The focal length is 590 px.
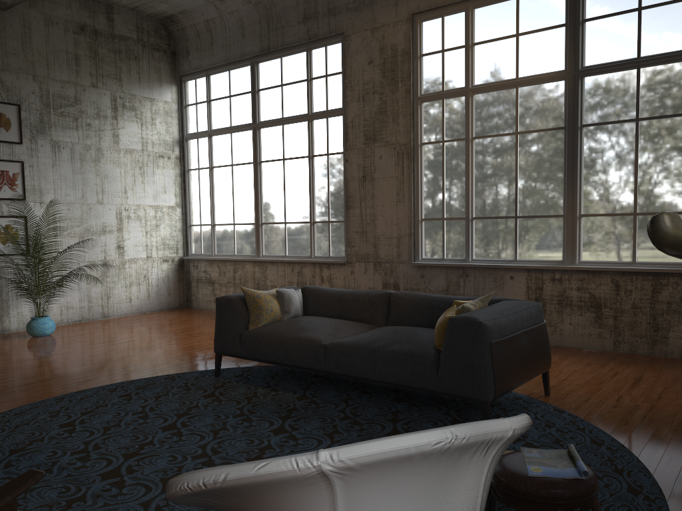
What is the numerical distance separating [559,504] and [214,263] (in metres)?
9.12

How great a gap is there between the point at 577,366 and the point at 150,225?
764 centimetres

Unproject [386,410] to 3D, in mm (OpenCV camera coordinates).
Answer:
(367, 1092, 4745)

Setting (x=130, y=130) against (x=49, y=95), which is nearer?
(x=49, y=95)

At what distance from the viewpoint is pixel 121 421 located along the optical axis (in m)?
4.58

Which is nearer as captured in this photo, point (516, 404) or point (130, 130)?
point (516, 404)

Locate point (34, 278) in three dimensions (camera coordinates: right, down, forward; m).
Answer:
(-4.67, 0.06, 9.02)

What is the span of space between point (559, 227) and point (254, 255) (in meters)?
5.17

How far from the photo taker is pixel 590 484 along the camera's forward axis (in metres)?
2.31

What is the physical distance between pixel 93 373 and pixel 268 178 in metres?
4.77

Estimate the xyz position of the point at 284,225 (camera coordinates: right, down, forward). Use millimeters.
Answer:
(-928, -803, 9735)

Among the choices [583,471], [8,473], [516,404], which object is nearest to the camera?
[583,471]

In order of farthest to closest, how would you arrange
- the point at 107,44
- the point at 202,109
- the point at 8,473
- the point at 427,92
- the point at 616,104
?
1. the point at 202,109
2. the point at 107,44
3. the point at 427,92
4. the point at 616,104
5. the point at 8,473

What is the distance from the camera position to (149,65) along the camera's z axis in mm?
10506

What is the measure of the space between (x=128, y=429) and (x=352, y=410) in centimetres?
172

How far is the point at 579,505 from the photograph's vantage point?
2.27 metres

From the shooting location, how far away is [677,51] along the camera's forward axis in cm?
623

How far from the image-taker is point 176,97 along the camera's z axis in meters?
11.0

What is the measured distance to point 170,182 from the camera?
1094 cm

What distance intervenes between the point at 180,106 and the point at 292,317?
6.76 m

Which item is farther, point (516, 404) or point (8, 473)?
point (516, 404)

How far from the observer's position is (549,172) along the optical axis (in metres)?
7.12

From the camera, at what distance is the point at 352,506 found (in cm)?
130
